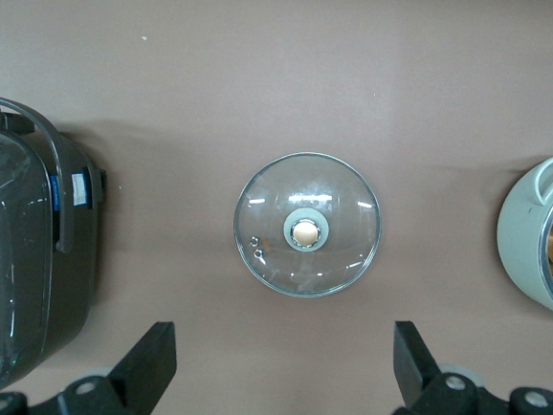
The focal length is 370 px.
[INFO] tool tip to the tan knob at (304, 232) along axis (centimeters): 39.2
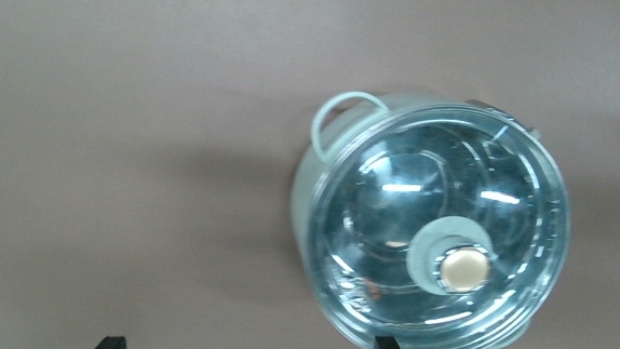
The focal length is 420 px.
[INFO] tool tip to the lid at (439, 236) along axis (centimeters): 17.0
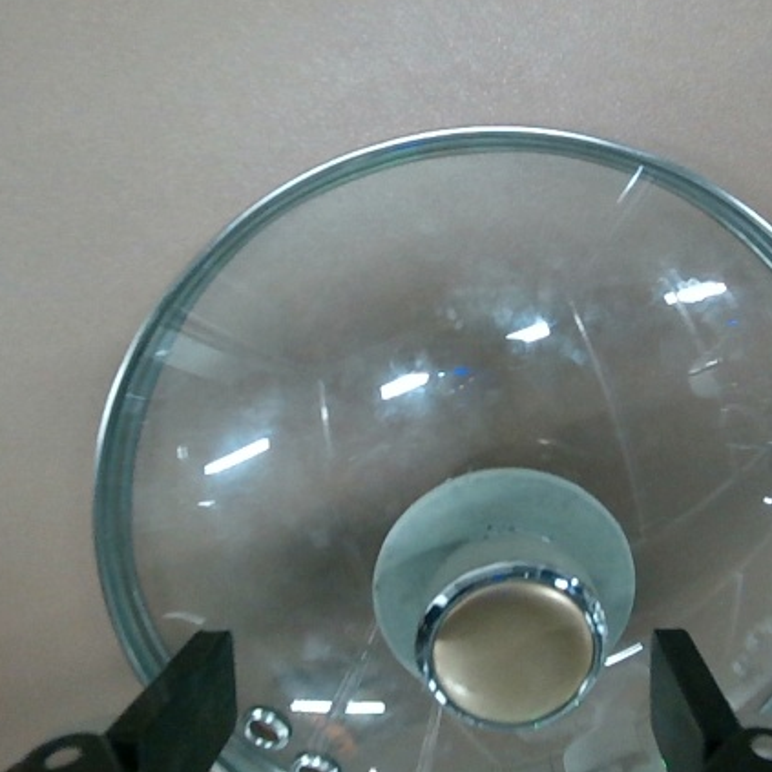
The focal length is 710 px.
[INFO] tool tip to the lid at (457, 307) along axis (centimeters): 4.9
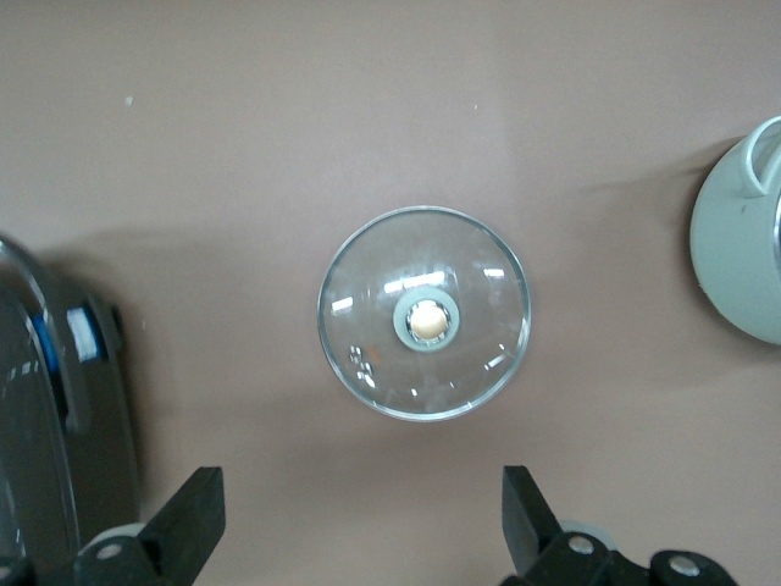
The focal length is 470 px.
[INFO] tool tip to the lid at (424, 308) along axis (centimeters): 33.6
